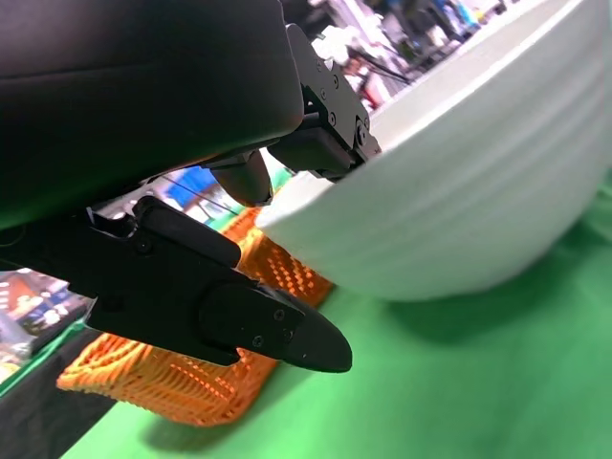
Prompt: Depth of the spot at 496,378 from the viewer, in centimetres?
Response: 15 centimetres

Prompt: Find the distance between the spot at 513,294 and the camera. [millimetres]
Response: 177 millimetres

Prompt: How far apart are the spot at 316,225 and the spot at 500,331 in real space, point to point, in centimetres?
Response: 10 centimetres

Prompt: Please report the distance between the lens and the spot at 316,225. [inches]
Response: 6 inches

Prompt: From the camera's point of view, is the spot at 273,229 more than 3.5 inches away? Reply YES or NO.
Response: YES

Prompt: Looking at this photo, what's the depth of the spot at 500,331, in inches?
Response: 6 inches

